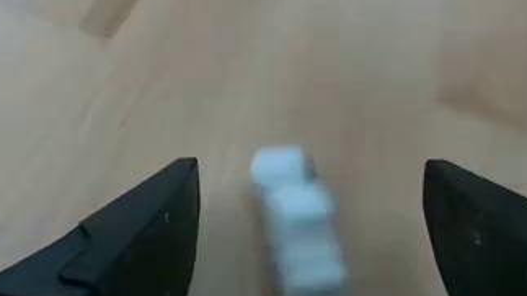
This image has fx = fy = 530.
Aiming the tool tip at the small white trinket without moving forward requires 0.5 cm to the left and 0.4 cm down.
